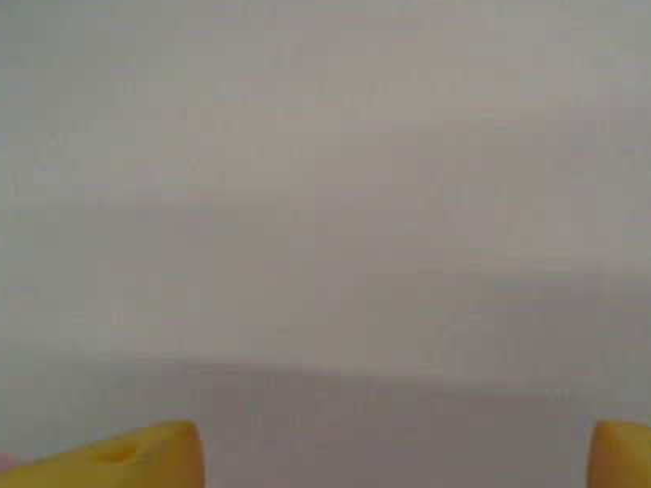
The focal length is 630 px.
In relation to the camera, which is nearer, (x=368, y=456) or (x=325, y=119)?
(x=368, y=456)

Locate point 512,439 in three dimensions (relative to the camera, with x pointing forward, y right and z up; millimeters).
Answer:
(223, 68, -71)

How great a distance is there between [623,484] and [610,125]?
230mm

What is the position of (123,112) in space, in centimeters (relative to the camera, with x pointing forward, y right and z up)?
(44.8, -14.0, 9.2)

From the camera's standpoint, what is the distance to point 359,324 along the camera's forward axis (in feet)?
0.910

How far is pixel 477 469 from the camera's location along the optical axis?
8.81 inches

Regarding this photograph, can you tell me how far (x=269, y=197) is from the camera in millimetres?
343

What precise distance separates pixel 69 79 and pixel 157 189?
0.185 m

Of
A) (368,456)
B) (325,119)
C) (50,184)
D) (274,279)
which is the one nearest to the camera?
(368,456)

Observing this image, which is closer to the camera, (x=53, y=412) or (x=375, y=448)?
(x=375, y=448)

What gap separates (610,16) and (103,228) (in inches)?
12.27

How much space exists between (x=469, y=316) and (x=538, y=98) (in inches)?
4.73

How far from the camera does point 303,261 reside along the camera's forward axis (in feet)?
1.014

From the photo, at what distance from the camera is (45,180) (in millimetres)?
444

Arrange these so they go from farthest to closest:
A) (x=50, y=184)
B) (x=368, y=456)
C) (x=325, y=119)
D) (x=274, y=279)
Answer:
1. (x=50, y=184)
2. (x=325, y=119)
3. (x=274, y=279)
4. (x=368, y=456)

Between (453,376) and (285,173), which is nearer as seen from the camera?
(453,376)

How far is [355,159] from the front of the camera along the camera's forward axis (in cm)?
33.0

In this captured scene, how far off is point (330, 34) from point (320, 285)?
18.4cm

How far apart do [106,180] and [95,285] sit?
0.269 feet

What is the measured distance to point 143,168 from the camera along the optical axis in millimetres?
404

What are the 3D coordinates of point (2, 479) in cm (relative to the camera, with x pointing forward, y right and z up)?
(7.8, -3.7, -2.7)

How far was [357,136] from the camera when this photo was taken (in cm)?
33.9

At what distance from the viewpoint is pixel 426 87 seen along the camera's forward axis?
337 mm
